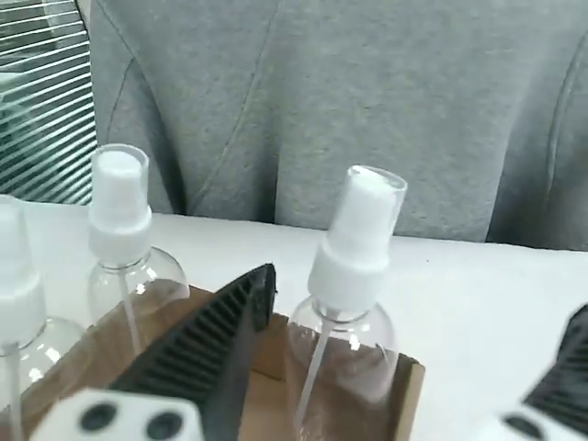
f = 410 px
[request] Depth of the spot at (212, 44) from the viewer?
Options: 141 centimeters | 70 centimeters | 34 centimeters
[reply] 34 centimeters
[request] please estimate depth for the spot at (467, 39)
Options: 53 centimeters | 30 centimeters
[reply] 30 centimeters
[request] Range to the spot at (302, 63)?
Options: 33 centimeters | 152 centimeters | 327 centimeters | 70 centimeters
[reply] 33 centimeters
